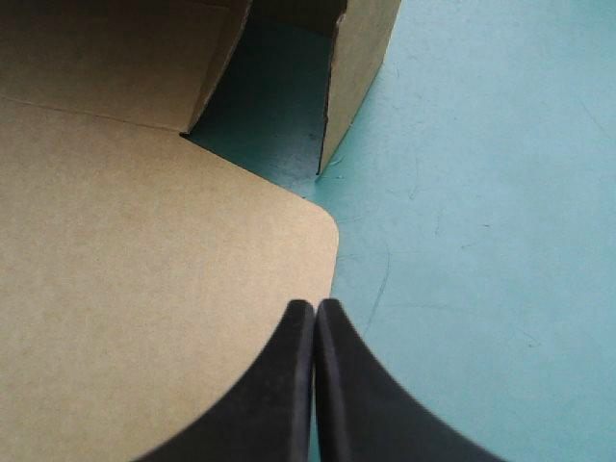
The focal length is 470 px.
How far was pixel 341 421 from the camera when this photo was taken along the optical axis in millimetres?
69

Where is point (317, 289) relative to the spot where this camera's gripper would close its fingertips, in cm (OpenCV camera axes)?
(0.4, 0.8, 11.7)

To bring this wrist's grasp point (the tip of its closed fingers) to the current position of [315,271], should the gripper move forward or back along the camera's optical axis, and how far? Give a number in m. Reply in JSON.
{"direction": "forward", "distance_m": 0.120}

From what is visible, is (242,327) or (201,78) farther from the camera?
(201,78)

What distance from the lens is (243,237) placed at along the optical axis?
0.810 feet

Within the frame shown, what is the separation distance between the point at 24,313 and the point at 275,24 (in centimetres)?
21.6

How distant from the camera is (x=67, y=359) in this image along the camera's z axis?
8.61 inches

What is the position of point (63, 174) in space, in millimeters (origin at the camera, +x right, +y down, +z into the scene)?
(-129, -18, 253)

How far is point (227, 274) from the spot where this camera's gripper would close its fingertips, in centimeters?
12.4

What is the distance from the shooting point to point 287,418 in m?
0.07

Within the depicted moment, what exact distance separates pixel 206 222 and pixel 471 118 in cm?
16.7

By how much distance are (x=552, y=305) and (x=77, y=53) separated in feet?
0.98

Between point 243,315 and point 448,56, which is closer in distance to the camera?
point 243,315

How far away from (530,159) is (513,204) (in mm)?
33

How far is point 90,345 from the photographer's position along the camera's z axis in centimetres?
22.2

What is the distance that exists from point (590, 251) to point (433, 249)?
86 millimetres

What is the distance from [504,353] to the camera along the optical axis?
0.24m

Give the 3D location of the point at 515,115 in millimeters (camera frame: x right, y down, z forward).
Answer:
(126, -56, 290)

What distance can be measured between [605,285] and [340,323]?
0.21m

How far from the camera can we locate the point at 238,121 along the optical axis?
0.28 m

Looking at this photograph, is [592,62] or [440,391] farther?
[592,62]

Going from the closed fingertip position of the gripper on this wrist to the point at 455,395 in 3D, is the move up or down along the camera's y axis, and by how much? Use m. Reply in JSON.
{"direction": "down", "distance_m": 0.056}

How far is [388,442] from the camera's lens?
0.06 metres

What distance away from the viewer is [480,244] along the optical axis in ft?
0.84

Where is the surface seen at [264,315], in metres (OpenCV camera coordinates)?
(-0.021, 0.052, 0.232)
